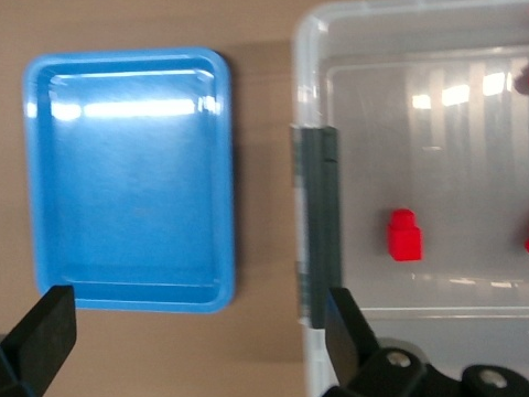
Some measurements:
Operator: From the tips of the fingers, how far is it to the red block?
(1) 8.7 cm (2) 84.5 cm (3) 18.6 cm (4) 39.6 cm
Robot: 4
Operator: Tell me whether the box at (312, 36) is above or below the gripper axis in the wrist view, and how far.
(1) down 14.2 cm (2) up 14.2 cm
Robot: 2
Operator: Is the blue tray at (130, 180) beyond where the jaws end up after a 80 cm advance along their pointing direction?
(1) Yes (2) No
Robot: 2
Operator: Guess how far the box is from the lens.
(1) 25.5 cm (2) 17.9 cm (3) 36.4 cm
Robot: 3
